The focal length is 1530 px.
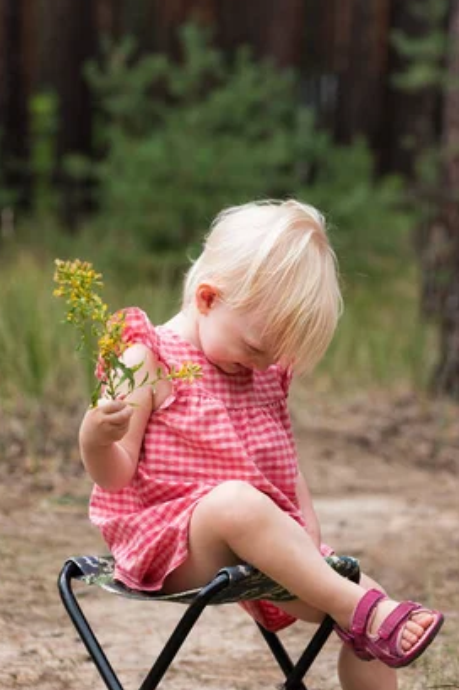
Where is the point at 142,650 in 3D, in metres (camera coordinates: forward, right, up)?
(4.15, -0.24, -0.83)

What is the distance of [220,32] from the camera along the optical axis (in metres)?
18.3

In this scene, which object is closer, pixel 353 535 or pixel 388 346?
pixel 353 535

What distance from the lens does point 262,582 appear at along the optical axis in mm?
2691

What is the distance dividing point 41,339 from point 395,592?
2.39 metres

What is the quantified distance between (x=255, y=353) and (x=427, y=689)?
114 centimetres

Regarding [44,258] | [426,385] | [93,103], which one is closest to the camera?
[426,385]

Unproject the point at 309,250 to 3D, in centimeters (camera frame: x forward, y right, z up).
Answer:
(287, 15, 18)

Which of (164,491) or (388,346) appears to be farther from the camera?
(388,346)

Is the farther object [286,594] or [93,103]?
[93,103]

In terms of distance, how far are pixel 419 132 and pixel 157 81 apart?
4.77 meters

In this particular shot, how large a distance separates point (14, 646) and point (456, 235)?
5397mm

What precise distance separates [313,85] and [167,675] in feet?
92.2

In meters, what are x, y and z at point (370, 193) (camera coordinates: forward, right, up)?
(10.95, 1.01, 1.09)

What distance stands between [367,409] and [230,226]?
4.68 metres

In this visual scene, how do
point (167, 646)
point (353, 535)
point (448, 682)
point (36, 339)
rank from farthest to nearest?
point (36, 339)
point (353, 535)
point (448, 682)
point (167, 646)

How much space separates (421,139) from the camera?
11588 mm

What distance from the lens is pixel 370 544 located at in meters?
5.29

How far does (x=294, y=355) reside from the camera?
113 inches

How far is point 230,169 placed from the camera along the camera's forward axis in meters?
10.1

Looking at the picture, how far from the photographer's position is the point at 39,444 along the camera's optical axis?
243 inches

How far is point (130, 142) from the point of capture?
10.7 metres

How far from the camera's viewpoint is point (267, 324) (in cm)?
285
